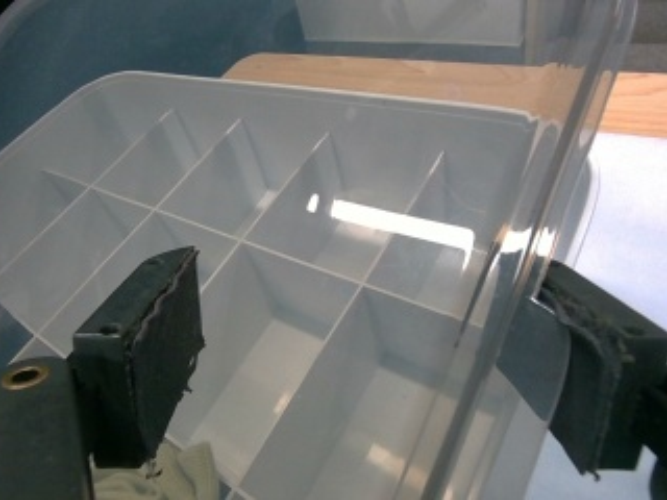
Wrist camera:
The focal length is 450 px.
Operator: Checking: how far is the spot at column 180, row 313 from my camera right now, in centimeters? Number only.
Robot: 8.8
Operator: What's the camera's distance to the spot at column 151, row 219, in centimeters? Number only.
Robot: 22.5
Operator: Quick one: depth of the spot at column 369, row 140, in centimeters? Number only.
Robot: 22.0
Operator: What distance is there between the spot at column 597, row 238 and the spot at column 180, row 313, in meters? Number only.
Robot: 0.205
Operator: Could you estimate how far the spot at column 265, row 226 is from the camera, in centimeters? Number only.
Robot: 20.6
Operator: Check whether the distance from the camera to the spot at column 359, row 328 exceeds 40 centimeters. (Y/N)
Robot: N.
